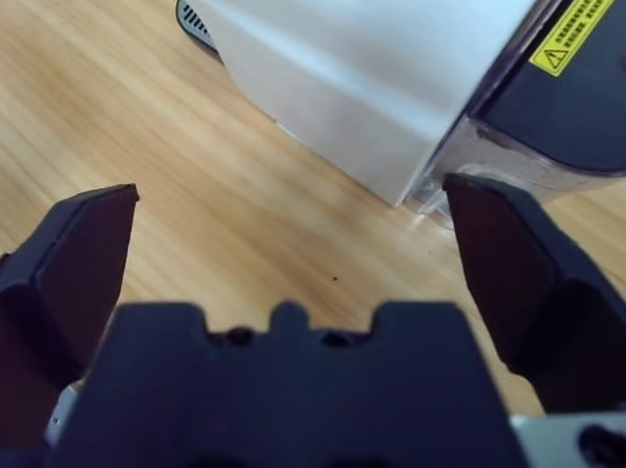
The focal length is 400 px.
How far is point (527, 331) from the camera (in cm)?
7.9
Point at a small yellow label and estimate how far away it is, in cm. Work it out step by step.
Pixel: (594, 0)
Edges: (560, 18), (587, 38)
Size in the image = √((587 − 560)² + (38 − 18)²) = 34 px
Physical size ≈ 1.3 cm
Depth = focal length × physical size / size in the image = 400 × 1.3 / 34 = 15.3 cm
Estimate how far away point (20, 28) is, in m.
0.405
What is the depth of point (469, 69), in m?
0.138
